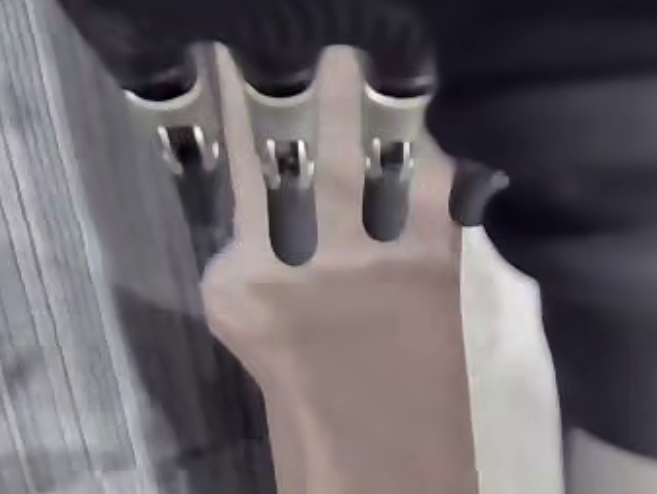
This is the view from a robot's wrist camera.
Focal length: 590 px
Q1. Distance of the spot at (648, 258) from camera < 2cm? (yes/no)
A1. No.

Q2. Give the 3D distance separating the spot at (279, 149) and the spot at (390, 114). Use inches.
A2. 1.1in.

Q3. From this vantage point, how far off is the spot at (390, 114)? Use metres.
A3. 0.118m.

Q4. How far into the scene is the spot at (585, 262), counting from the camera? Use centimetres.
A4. 6.3cm.

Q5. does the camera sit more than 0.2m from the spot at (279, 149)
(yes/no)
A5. No.

